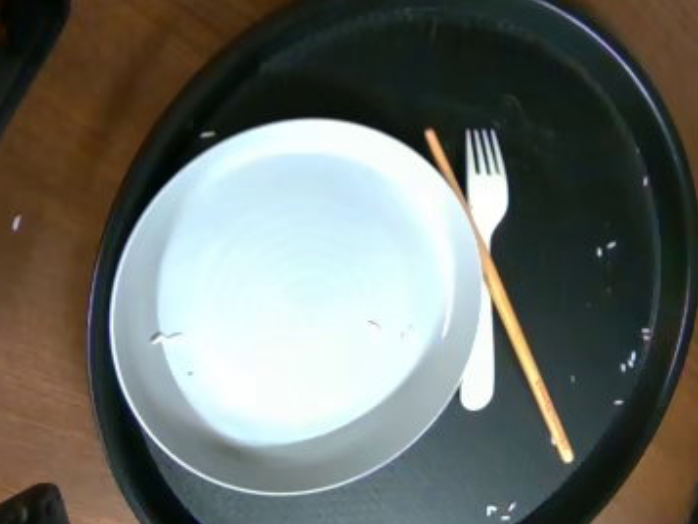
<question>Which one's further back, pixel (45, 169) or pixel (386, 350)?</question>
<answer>pixel (386, 350)</answer>
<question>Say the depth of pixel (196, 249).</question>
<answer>11.9 inches</answer>
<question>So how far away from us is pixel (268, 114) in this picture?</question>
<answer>12.0 inches</answer>
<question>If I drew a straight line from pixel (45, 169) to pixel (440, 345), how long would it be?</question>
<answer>8.4 inches</answer>
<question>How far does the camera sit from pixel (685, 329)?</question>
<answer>16.1 inches</answer>
